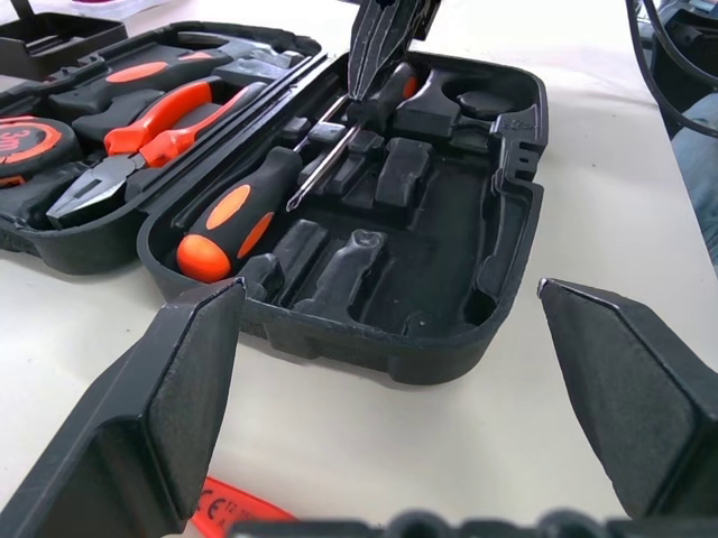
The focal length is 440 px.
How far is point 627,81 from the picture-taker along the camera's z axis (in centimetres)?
35.6

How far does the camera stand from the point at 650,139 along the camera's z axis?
288 millimetres

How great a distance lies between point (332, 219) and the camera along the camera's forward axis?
20.6cm

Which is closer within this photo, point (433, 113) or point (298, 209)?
point (298, 209)

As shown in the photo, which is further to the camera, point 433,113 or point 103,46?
point 103,46

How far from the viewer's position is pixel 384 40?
9.53 inches

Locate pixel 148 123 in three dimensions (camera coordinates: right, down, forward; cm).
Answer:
(-10.9, -7.7, 22.8)

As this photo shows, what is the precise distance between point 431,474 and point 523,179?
0.136 m

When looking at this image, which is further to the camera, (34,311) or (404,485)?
(34,311)

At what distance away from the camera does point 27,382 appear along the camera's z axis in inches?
5.86

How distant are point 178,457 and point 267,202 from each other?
0.453 ft

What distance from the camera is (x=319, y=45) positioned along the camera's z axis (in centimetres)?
31.8

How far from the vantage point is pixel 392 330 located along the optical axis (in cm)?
15.8

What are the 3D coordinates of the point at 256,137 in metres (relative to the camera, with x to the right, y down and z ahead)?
(-0.051, -0.068, 0.222)

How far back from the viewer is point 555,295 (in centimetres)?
9.8

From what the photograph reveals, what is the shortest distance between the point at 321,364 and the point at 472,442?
0.185 ft

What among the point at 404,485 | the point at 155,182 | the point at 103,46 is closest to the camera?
the point at 404,485

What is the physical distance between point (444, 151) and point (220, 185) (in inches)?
4.90

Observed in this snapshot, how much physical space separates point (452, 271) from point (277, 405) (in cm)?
8.7

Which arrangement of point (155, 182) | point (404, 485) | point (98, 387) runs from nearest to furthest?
point (98, 387), point (404, 485), point (155, 182)

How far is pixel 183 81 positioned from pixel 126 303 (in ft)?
0.558

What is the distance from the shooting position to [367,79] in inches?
9.72

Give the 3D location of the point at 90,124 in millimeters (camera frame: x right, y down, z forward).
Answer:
(-141, -77, 230)
